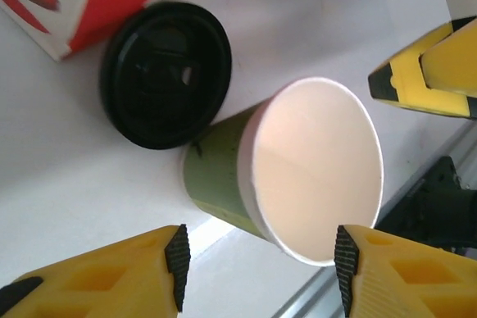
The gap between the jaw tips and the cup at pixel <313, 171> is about 10.4 cm.
